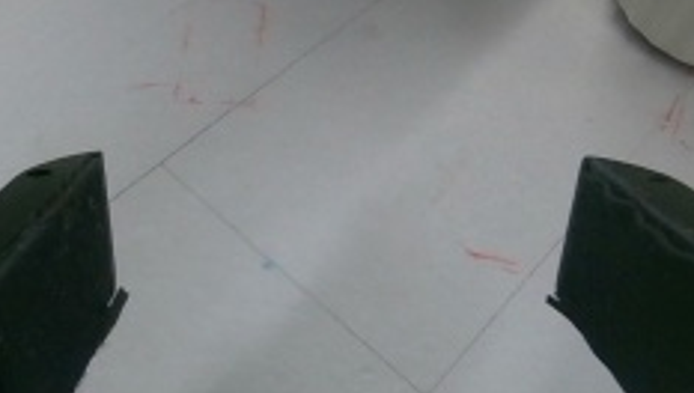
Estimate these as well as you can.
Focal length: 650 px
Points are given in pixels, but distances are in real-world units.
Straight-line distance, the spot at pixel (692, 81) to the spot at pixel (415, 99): 0.089 m.
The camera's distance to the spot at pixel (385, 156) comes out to 0.185 m.
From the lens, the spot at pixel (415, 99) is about 0.198 m away.
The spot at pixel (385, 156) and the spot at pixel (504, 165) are 0.034 m apart.
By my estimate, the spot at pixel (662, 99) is 0.208 m from the camera.
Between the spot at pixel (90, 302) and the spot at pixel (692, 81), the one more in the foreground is the spot at pixel (90, 302).
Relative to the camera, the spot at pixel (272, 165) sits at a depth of 0.179 m.
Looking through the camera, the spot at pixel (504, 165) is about 0.188 m away.
